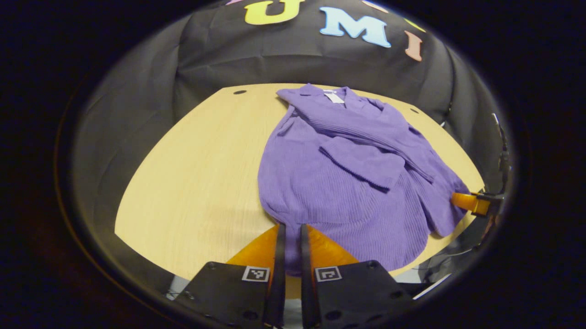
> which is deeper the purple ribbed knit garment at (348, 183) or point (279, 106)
point (279, 106)
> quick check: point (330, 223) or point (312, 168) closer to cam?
point (330, 223)
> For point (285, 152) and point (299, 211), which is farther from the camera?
point (285, 152)
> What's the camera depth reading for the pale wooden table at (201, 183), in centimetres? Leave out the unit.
20.1
